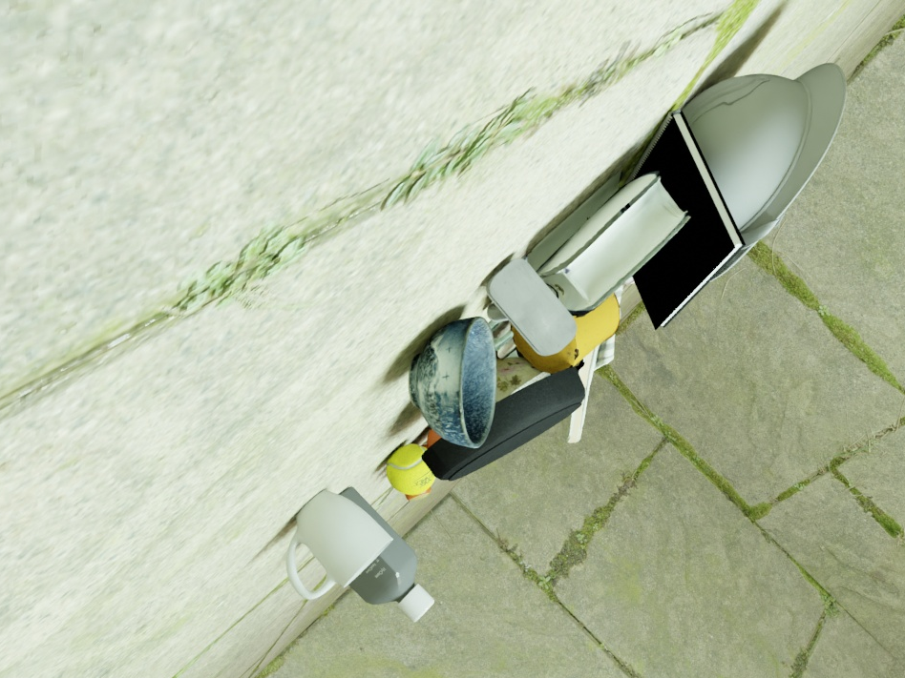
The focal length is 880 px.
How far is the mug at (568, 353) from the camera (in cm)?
103.8
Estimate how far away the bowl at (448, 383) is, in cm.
76.7
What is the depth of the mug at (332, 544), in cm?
93.5
